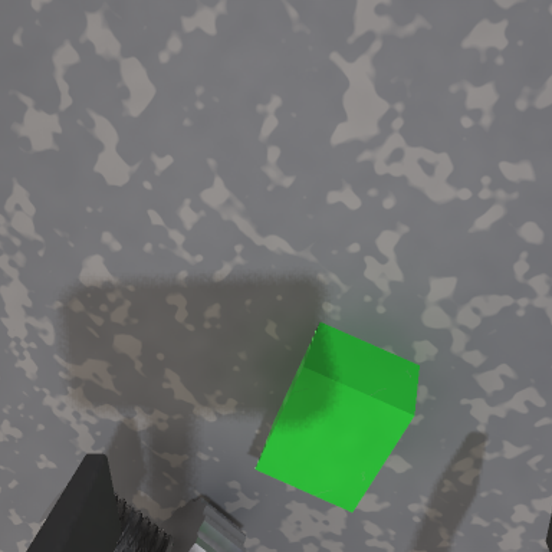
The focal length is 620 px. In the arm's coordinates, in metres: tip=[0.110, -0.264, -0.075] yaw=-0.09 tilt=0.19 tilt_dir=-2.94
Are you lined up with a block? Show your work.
Block: pixel (339, 417)
Where the gripper would land: (349, 422)
Offset right in the image ~ -0.002 m
Offset up in the image ~ 0.001 m
Image right, in the arm's axes = (cos(yaw), sin(yaw)) = (cos(-0.09), sin(-0.09)) = (0.996, -0.090)
Image up, in the arm's axes = (-sin(yaw), cos(yaw)) = (0.090, 0.996)
Move = offset right * image right + offset up * image up = -0.002 * (0.996, -0.090) + 0.001 * (0.090, 0.996) = (-0.002, 0.001) m
New position = tip + move = (0.110, -0.264) + (-0.002, 0.001) = (0.108, -0.263) m
Distance to move = sqrt((-0.002)**2 + 0.001**2) = 0.002 m
Lined up (within 0.02 m)? 0.002 < 0.02, so yes
